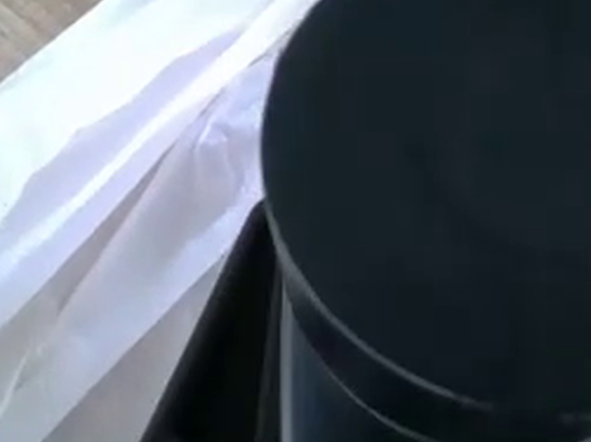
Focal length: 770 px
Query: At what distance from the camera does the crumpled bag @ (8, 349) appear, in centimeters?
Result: around 22.9 centimeters
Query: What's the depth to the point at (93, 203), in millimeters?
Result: around 233 millimeters
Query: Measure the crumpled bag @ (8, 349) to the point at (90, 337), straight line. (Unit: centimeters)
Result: around 2.3 centimeters
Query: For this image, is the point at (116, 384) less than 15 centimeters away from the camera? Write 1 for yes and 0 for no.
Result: 0
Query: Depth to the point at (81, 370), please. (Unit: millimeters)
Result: around 231 millimeters
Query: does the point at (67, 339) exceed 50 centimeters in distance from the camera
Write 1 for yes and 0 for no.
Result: 0
